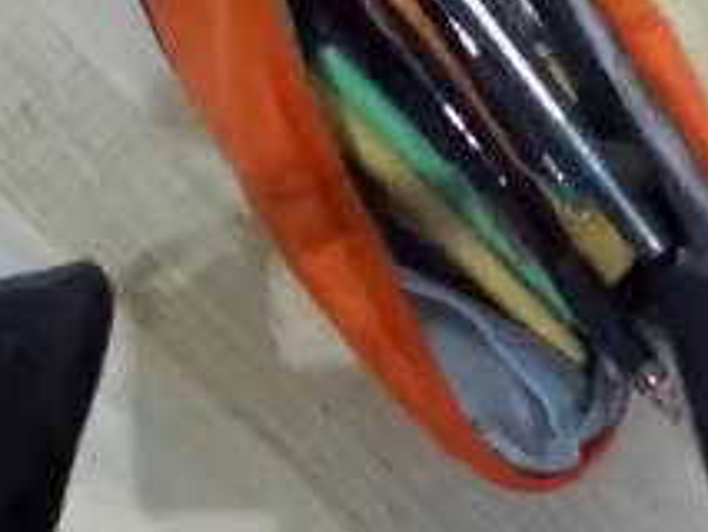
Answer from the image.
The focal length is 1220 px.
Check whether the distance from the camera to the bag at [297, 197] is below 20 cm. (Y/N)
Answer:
N
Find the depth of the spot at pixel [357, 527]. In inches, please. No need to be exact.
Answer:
14 in
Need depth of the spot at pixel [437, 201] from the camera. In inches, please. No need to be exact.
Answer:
13 in
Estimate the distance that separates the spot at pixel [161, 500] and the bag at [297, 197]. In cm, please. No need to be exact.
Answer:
13 cm
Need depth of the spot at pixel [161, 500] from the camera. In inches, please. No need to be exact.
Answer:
14 in
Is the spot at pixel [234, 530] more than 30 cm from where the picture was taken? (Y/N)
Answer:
Y
